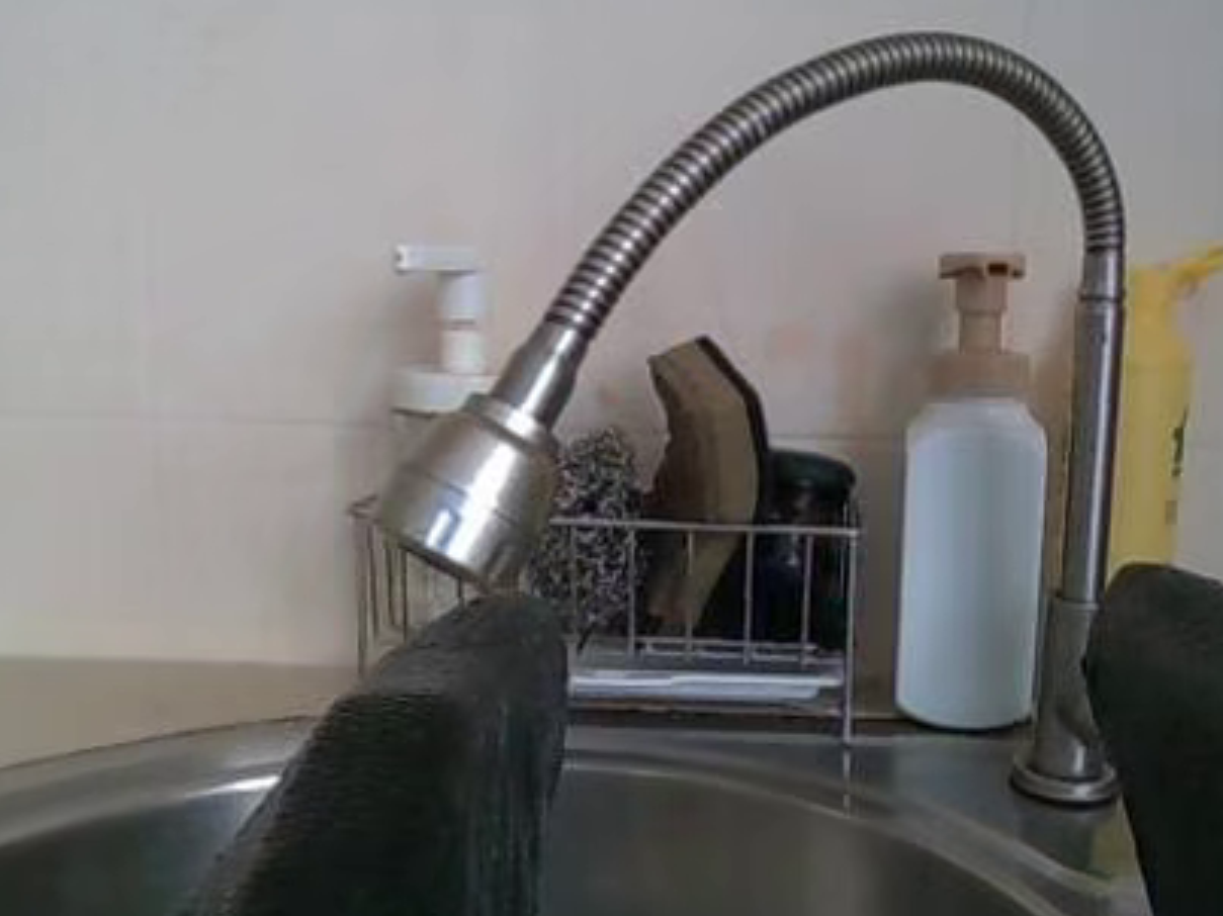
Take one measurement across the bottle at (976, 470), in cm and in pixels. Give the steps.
True span ≈ 18.5 cm
Endpoints: (962, 729), (988, 256)
Apparent span = √((988 − 962)² + (729 − 256)²) = 474 px
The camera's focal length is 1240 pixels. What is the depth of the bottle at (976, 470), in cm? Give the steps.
Depth = focal length × true span ÷ apparent span = 1240 × 18.5 ÷ 474 = 48.4 cm
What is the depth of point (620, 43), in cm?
51.9
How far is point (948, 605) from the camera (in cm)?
48.5
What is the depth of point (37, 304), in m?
0.543
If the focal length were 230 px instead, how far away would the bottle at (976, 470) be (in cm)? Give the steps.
Depth = focal length × true span ÷ apparent span = 230 × 18.5 ÷ 474 = 9.0 cm
